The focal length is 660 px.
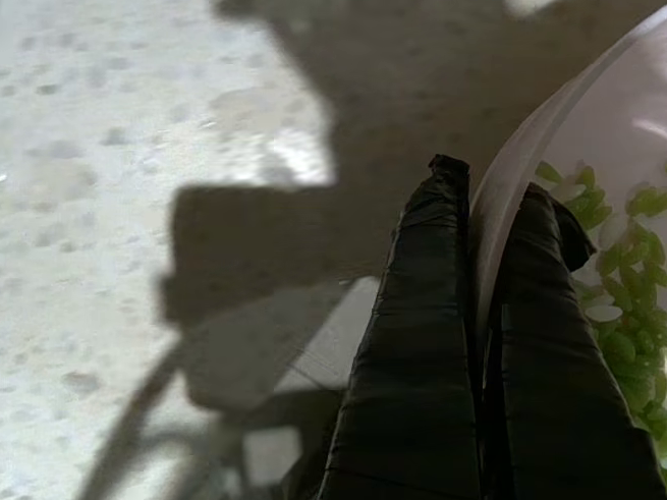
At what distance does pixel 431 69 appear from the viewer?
15.6 centimetres

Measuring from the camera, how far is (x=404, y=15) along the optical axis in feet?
0.501

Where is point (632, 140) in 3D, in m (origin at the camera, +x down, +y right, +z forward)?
(-0.025, 0.069, 0.148)

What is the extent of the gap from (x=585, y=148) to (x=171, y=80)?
94 millimetres

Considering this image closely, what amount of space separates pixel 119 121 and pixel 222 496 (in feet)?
0.312

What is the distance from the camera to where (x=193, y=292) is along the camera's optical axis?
16.3cm

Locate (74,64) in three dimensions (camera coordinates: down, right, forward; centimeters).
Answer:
(-4.0, -5.6, 15.1)

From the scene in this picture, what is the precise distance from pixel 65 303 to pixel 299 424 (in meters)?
0.063

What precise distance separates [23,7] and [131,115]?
30mm

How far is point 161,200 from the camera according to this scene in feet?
0.519

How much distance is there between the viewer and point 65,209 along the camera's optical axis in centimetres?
15.7

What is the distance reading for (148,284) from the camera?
0.162 m

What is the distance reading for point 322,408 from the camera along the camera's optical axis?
17.1 cm

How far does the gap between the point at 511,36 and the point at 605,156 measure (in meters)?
0.036

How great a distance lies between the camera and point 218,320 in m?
0.165

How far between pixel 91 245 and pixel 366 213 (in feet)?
0.208

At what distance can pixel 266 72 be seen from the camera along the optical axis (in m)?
0.154

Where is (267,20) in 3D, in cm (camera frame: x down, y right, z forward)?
(-5.1, -1.4, 15.2)
